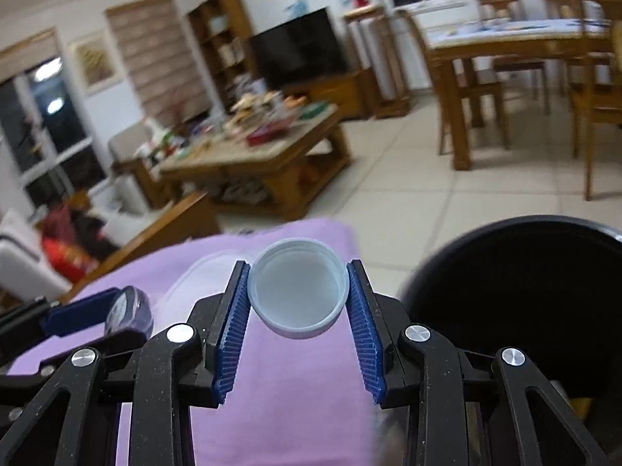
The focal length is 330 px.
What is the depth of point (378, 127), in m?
3.063
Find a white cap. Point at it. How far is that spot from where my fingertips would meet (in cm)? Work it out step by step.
Where the fingertips would meet: pixel (294, 286), depth ~ 12.9 cm
White cap: pixel (297, 294), depth ~ 11.3 cm
Ahead = object depth - fingertip depth = 11.3 - 12.9 = -1.6 cm
Right of the fingertips ~ 0.1 cm
Down from the fingertips ~ -0.1 cm
Straight-line distance = sqrt(ahead**2 + right**2 + down**2) = sqrt((-1.6)**2 + 0.1**2 + (-0.1)**2) = 1.6 cm
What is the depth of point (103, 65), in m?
3.340
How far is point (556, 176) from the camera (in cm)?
144.1
